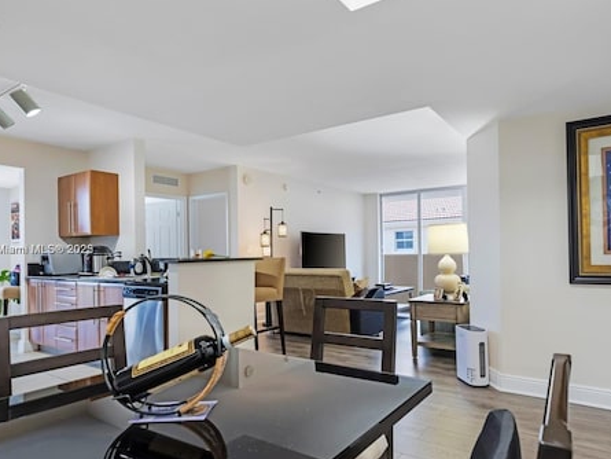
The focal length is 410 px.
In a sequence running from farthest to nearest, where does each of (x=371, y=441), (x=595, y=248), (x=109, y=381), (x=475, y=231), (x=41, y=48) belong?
(x=475, y=231) > (x=595, y=248) > (x=41, y=48) > (x=109, y=381) > (x=371, y=441)

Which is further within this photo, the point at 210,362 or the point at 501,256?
the point at 501,256

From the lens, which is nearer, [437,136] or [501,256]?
[501,256]

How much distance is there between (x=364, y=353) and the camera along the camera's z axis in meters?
4.46

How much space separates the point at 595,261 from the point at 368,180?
16.7 ft

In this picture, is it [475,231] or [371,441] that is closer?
[371,441]

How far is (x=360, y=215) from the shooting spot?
9.19 metres

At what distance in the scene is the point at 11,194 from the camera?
24.9 ft

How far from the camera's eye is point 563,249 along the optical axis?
2.91 meters

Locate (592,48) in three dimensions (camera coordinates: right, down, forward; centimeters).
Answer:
(153, -96, 203)

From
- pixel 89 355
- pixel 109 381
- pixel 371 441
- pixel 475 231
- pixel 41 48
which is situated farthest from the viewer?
pixel 475 231

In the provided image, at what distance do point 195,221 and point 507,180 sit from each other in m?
5.24

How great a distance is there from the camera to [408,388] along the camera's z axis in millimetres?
1245

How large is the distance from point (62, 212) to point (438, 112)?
183 inches

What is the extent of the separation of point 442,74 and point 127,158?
13.3 feet

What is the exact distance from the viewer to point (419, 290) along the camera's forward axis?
8446 millimetres

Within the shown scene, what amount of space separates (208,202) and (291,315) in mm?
2652

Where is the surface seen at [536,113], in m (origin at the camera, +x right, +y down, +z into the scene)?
(1.80, -0.90, 3.01)

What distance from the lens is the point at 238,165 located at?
647cm

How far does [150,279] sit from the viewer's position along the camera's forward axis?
376cm

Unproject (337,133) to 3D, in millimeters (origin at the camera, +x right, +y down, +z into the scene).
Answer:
(383, -1091, 4728)

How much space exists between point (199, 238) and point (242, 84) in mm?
4718

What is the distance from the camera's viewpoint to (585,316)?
2.79 m
